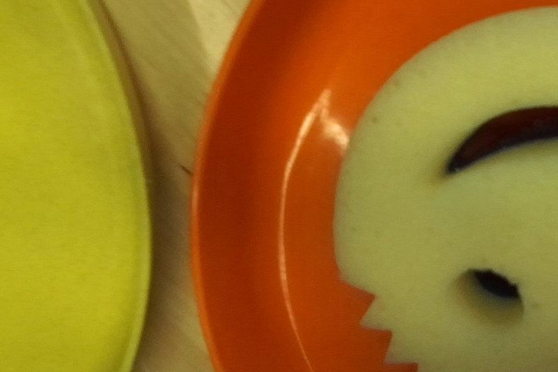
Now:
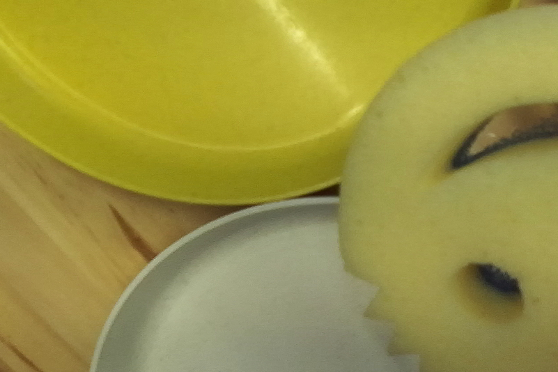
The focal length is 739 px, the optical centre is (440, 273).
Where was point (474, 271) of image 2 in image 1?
moved
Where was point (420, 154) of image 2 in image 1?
moved
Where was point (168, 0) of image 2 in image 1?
out of view
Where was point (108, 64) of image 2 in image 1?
out of view
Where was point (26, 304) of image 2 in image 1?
out of view
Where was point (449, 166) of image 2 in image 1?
moved
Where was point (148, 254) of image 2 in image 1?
out of view
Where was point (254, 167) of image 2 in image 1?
out of view
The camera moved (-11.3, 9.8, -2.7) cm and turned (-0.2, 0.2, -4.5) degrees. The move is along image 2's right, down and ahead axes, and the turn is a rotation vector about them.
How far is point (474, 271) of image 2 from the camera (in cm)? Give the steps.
Match in image 1: it moved, so can't triangulate
Estimated depth ~ 17.8 cm
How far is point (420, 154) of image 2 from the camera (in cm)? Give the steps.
Match in image 1: it moved, so can't triangulate
Estimated depth ~ 15.5 cm
